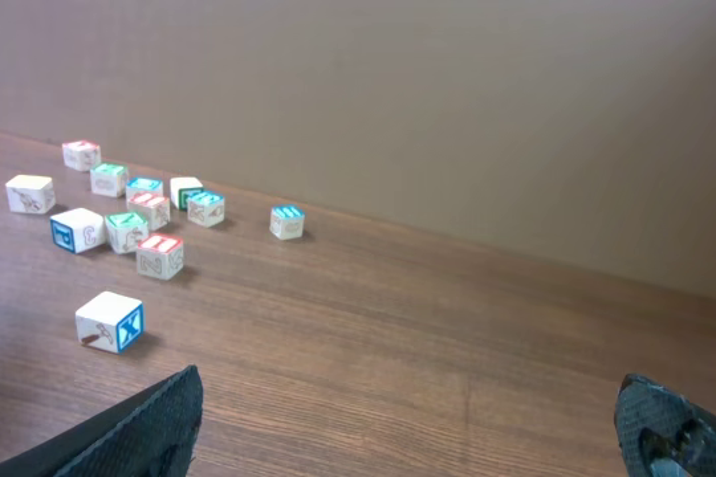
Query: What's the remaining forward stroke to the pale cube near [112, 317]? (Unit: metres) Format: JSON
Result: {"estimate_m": 0.180}
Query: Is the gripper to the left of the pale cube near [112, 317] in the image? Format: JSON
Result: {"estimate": false}
